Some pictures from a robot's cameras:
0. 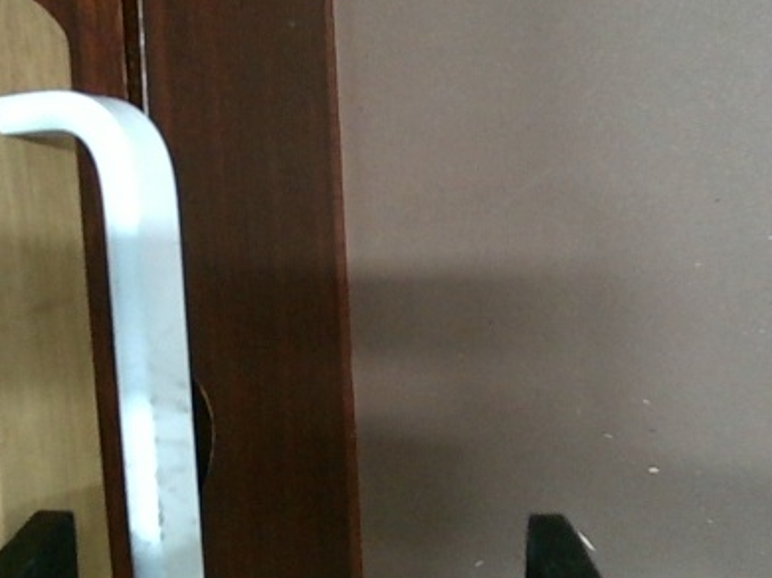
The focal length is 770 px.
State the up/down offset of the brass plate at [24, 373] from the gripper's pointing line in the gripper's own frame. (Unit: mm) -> up: 42
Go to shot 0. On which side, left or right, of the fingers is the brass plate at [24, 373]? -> left
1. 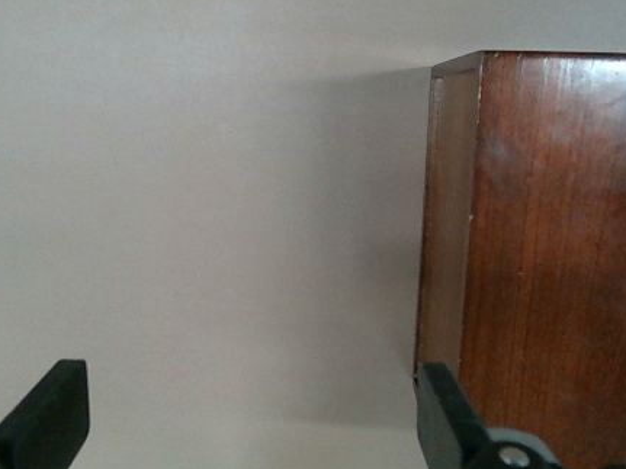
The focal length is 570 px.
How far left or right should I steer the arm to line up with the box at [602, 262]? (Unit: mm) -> right: 225
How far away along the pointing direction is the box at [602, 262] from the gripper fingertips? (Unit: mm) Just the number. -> 219
